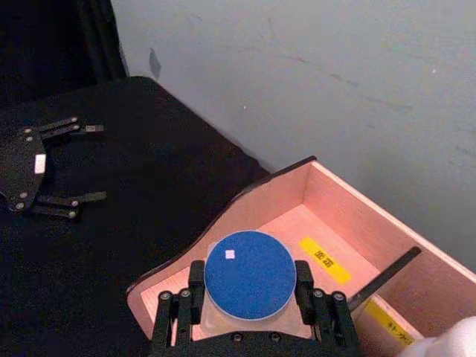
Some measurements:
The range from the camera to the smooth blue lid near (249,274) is 0.145m.
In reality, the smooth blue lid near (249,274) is 0.046m wide.
